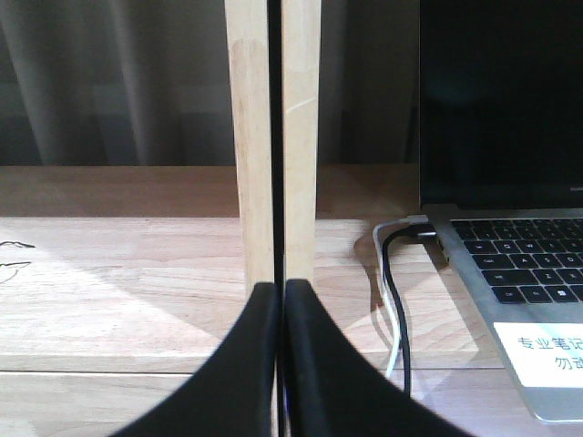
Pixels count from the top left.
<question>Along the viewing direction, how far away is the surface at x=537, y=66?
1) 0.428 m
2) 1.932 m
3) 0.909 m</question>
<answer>1</answer>
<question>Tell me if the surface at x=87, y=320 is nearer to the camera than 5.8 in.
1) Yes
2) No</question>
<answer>2</answer>
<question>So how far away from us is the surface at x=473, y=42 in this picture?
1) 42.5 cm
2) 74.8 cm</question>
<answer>1</answer>
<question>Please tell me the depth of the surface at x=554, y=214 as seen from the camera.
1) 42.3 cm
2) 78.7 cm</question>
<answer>1</answer>
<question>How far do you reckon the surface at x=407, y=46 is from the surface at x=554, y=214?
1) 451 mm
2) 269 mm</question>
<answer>2</answer>
